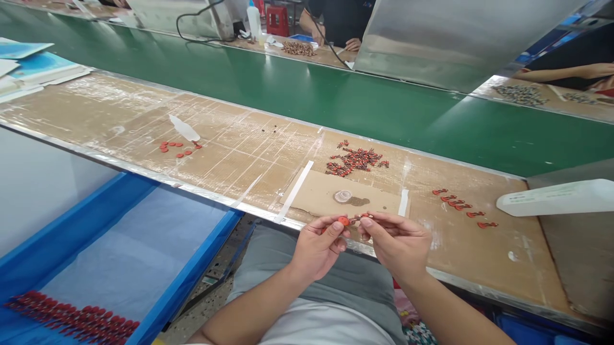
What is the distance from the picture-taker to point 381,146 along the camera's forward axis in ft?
1.613

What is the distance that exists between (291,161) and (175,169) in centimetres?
31.6

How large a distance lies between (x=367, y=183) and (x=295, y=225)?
238 millimetres

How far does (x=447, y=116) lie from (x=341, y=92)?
1.681 ft

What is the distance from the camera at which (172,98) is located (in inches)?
22.21

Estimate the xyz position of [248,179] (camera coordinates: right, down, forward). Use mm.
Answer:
(-144, 13, 397)

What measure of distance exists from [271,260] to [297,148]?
1.447 ft

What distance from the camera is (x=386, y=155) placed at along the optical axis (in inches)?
18.59

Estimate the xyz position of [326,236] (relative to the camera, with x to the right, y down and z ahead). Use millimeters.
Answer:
(36, 123, 230)

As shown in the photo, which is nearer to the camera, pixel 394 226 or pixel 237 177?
pixel 394 226

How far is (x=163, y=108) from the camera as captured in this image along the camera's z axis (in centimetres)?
53.6

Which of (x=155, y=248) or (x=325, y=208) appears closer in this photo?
(x=325, y=208)

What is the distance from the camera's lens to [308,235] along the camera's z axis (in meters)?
0.252

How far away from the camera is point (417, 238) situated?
0.198 m

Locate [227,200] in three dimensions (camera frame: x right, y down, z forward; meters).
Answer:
(-0.185, 0.078, 0.368)

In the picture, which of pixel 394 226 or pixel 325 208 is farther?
pixel 325 208

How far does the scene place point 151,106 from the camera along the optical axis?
0.535 meters

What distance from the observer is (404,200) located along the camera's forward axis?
38.7cm

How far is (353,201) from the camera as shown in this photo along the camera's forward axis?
368 mm

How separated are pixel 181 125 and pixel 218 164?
165mm

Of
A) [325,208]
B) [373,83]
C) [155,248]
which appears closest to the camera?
[325,208]

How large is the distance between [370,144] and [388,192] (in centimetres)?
21.3

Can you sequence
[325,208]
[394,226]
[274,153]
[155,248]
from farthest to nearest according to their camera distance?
1. [155,248]
2. [274,153]
3. [325,208]
4. [394,226]
